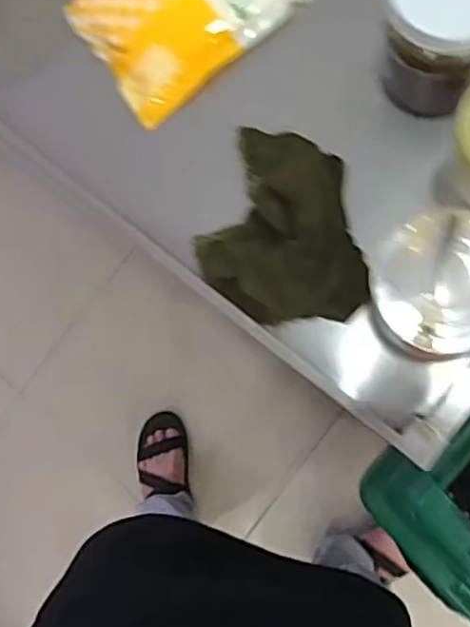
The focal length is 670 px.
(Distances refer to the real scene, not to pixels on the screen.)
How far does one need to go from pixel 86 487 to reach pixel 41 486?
106 millimetres

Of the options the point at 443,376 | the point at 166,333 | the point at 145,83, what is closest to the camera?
the point at 443,376

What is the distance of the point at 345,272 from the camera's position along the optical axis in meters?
0.550

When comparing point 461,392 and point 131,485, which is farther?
point 131,485

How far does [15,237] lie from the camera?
63.44 inches

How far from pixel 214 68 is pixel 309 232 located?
0.606ft

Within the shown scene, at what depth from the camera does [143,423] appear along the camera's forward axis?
5.113 ft

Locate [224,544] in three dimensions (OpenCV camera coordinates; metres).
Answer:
(-0.011, 0.248, 0.734)

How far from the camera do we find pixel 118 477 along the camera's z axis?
156.7 centimetres

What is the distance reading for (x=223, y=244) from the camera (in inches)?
22.12

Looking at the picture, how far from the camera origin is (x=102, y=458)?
5.199ft

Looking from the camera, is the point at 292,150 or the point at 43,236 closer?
the point at 292,150

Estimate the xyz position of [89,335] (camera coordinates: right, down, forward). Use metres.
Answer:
(-0.339, 0.050, 1.599)

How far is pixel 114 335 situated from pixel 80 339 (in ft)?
0.289

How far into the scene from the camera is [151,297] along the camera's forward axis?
155.1 cm

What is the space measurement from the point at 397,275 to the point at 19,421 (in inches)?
53.30

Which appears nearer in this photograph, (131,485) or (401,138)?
(401,138)

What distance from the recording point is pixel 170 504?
127.4 cm

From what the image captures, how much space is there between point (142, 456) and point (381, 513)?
70.8 centimetres

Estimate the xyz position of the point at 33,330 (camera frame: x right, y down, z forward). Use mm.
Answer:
(-476, 39, 1623)

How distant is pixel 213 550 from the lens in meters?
0.708

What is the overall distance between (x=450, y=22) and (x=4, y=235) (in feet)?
4.457

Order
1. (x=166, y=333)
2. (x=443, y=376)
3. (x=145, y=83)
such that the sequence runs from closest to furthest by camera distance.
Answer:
(x=443, y=376), (x=145, y=83), (x=166, y=333)
